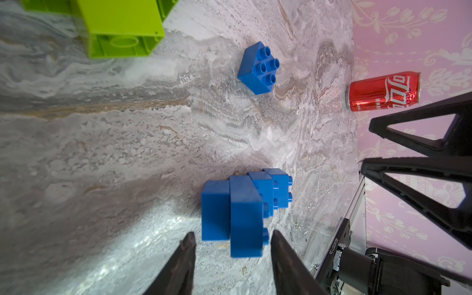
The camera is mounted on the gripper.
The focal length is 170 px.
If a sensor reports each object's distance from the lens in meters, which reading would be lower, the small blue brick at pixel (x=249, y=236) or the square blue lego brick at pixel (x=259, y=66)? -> the small blue brick
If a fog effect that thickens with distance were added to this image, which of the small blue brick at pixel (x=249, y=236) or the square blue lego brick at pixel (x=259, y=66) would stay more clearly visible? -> the small blue brick
